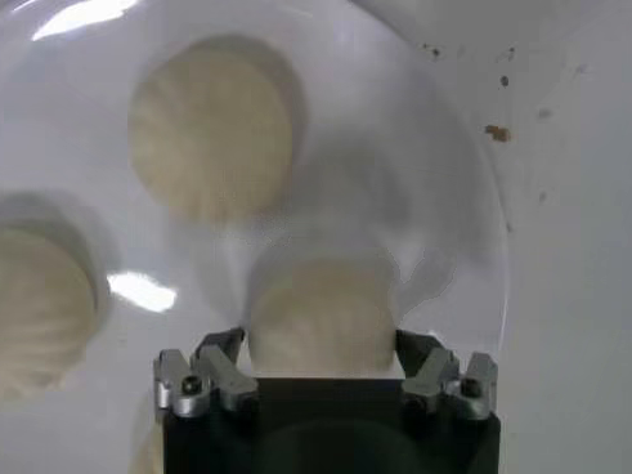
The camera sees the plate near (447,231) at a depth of 238 millimetres.
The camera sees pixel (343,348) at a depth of 223 millimetres.
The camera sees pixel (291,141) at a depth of 217 millimetres.
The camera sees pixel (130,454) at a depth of 231 millimetres.
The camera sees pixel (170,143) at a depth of 197 millimetres.
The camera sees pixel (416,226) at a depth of 239 millimetres.
